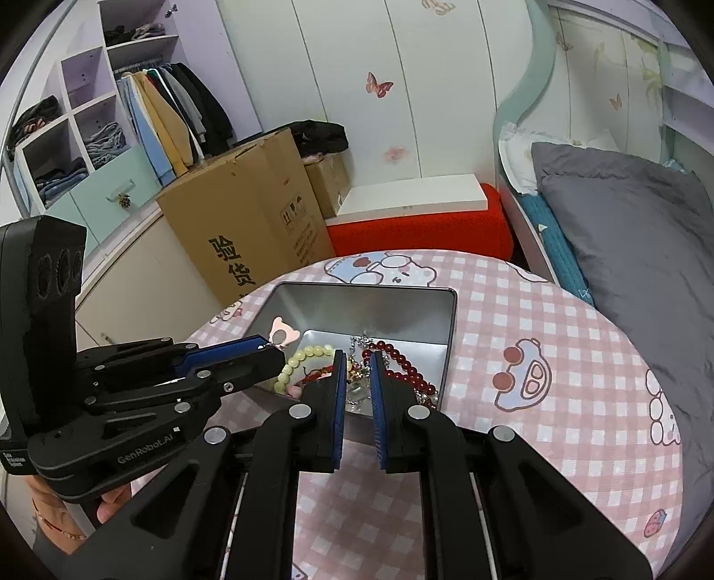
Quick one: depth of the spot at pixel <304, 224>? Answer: Looks like 914 mm.
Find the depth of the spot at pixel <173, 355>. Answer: Looks like 131 mm.
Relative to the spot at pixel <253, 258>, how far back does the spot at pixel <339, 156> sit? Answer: Looks like 345 mm.
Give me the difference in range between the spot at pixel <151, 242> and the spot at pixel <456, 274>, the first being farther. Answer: 498 mm farther.
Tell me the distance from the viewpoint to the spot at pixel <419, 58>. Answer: 828 mm, roughly.
